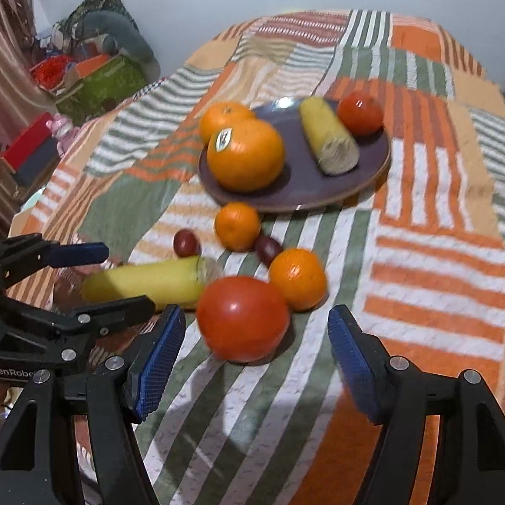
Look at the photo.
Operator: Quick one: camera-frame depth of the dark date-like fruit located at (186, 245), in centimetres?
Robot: Around 19.6 cm.
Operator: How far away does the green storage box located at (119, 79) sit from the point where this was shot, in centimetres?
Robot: About 119.6 cm.
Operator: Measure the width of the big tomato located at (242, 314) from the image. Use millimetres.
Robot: I'd estimate 48 mm.
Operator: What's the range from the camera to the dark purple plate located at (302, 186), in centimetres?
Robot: Maybe 22.5 cm.
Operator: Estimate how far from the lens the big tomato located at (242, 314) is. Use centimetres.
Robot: Approximately 12.3 cm.
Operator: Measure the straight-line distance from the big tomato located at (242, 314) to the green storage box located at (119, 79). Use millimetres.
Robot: Estimated: 1657 mm.
